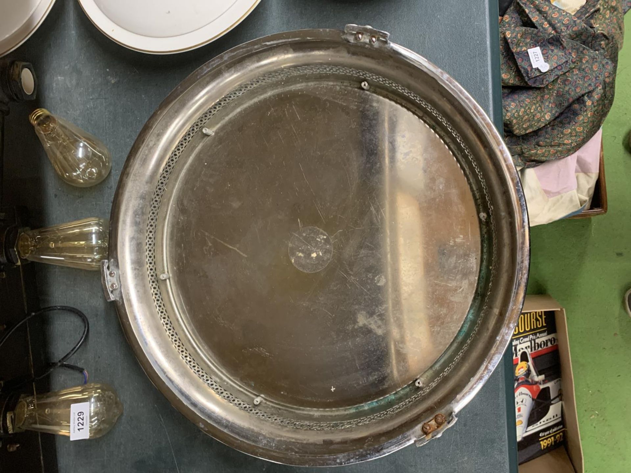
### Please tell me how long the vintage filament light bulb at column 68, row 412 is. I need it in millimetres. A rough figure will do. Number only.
145

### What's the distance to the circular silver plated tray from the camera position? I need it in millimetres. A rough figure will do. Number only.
698

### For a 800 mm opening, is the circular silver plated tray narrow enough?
Yes.

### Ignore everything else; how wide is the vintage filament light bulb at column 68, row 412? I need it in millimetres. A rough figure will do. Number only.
64

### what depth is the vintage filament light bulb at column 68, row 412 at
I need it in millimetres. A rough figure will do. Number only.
753

